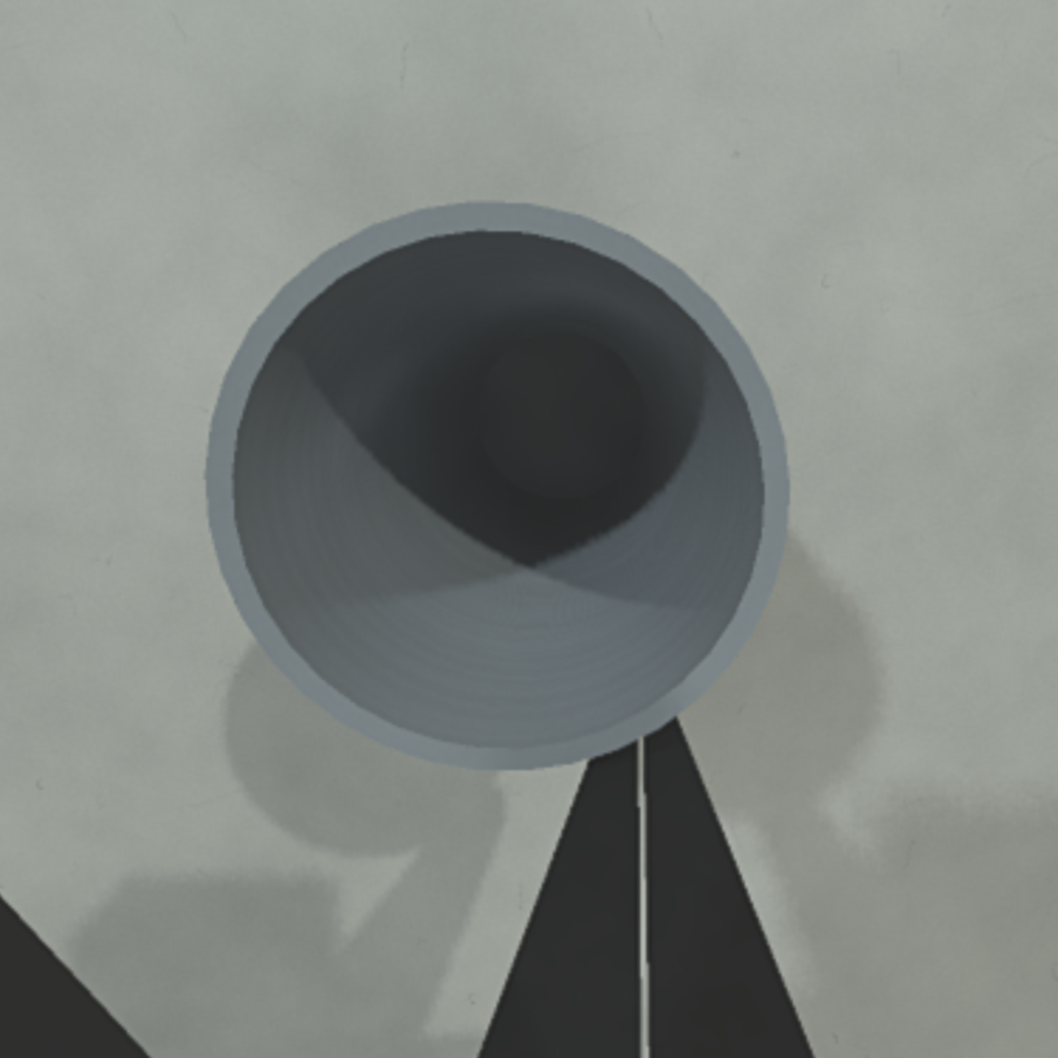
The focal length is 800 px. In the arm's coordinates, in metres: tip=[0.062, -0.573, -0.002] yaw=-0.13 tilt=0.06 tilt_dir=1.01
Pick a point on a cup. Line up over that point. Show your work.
Cup: at (497, 486)
Spot straight below the gripper: (630, 569)
Error right in the image ≈ -0.031 m
Error up in the image ≈ 0.024 m
Image right, in the arm's axes = (cos(yaw), sin(yaw)) = (cos(-0.13), sin(-0.13)) = (0.992, -0.130)
Image up, in the arm's axes = (-sin(yaw), cos(yaw)) = (0.130, 0.992)
Move = error right × image right + error up × image up = -0.031 × (0.992, -0.130) + 0.024 × (0.130, 0.992) = (-0.028, 0.028) m
Target = tip + move = (0.062, -0.573) + (-0.028, 0.028) = (0.034, -0.545) m
Length of the move = √((-0.028)² + 0.028²) = 0.040 m
Lined up already (within 0.02 m)? 0.040 ≥ 0.02, so no
